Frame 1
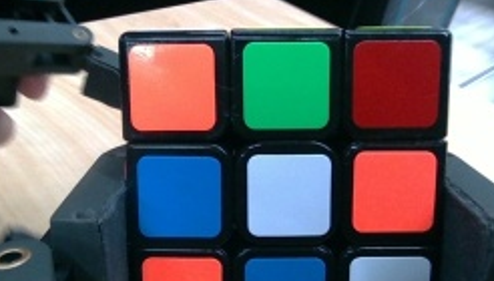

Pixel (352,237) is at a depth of 8.2 cm.
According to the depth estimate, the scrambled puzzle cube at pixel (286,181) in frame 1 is 7.9 cm from the camera.
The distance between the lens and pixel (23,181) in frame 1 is 29.4 cm.
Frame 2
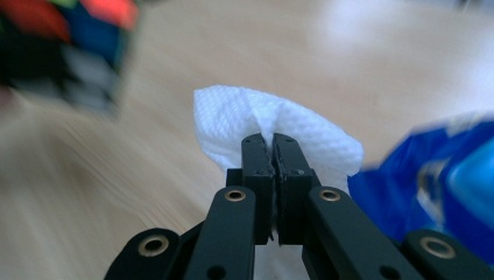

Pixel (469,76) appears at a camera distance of 24.9 cm.
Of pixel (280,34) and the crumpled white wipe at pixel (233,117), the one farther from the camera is pixel (280,34).
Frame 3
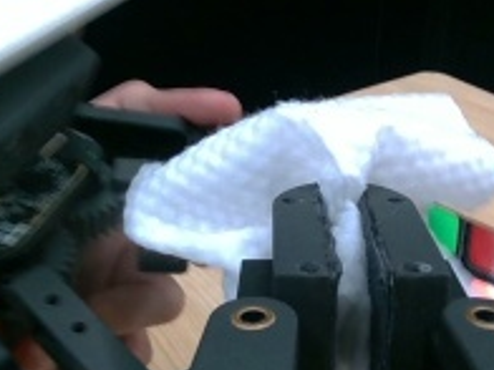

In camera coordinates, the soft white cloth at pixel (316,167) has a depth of 10.1 cm.
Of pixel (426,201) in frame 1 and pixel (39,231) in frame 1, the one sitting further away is pixel (39,231) in frame 1.
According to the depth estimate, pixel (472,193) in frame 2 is 12.8 cm from the camera.
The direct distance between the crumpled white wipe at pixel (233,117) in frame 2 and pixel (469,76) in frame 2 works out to 26.7 cm.
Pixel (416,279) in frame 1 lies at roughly 8.1 cm from the camera.
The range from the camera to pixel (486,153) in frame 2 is 13.7 cm.
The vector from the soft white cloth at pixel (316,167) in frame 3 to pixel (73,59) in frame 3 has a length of 6.4 cm.
